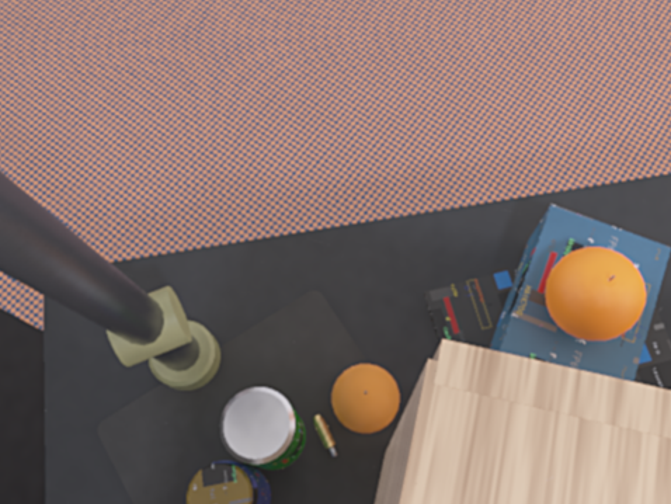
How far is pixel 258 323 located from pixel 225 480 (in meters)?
0.202

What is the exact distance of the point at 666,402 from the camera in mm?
218

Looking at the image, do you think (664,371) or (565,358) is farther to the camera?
(664,371)

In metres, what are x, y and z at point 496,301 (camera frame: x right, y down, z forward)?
(0.178, 0.055, 0.717)

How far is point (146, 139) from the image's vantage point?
5.639 ft

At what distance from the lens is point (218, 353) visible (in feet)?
2.300

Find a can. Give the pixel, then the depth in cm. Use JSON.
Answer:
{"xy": [263, 428], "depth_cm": 56.5}

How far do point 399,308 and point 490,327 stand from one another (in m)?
0.102

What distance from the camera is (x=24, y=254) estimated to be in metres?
0.334

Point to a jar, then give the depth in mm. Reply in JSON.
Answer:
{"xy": [228, 497], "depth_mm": 558}

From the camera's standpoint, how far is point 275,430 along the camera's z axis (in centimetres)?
56.5

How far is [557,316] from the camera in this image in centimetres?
56.5

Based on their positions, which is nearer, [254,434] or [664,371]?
[254,434]

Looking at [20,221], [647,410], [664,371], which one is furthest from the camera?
[664,371]

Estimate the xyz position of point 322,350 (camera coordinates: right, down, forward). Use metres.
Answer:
(-0.015, 0.108, 0.712)

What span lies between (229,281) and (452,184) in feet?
3.287

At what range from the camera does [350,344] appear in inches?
28.08

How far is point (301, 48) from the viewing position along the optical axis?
180.4 cm

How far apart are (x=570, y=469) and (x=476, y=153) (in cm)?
151.6
